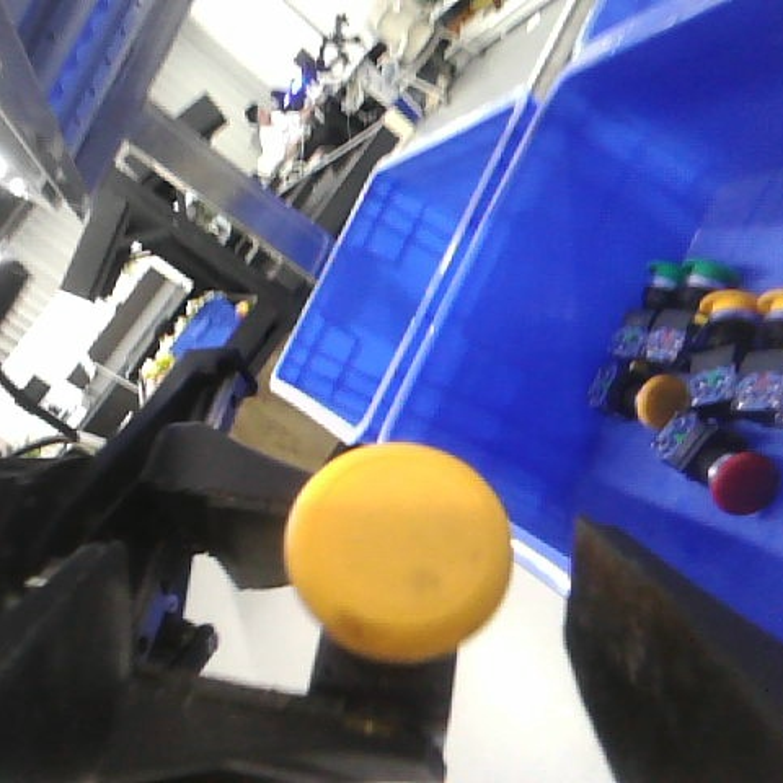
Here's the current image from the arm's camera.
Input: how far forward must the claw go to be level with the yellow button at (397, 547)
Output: 1.5 cm
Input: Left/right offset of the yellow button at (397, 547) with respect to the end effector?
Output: right 0.7 cm
